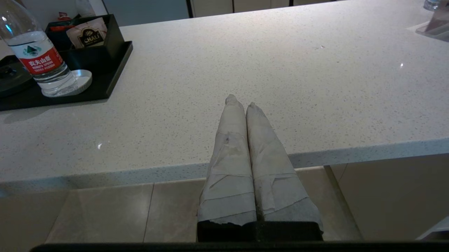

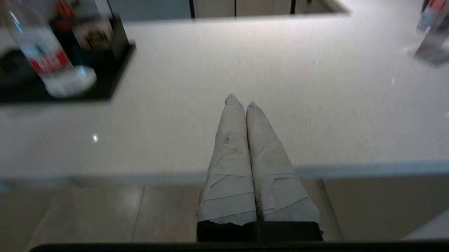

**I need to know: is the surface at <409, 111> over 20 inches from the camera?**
No

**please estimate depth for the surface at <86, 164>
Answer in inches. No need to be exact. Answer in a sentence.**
From where the picture was taken, the surface at <86, 164> is about 14 inches away.

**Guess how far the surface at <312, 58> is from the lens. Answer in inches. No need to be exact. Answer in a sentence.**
The scene depth at the surface at <312, 58> is 21 inches.

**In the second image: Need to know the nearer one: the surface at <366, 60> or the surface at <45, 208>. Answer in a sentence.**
Looking at the surface at <366, 60> and the surface at <45, 208>, what sits nearer the lens is the surface at <366, 60>.

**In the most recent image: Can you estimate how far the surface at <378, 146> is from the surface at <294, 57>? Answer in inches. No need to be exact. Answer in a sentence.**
The segment joining the surface at <294, 57> and the surface at <378, 146> has a length of 11 inches.

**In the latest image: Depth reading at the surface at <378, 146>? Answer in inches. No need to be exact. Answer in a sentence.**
The picture puts the surface at <378, 146> at a depth of 14 inches.

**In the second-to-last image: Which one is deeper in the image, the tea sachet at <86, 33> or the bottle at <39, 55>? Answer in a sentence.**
Given the bottle at <39, 55> and the tea sachet at <86, 33>, the farther one from the lens is the tea sachet.

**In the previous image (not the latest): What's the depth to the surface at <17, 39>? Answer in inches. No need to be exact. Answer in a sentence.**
Judging by eye, the surface at <17, 39> is 15 inches from the camera.

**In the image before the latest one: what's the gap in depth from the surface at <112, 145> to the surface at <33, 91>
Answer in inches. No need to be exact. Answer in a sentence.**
Relative to the camera, the surface at <33, 91> is deeper than the surface at <112, 145> by 5 inches.

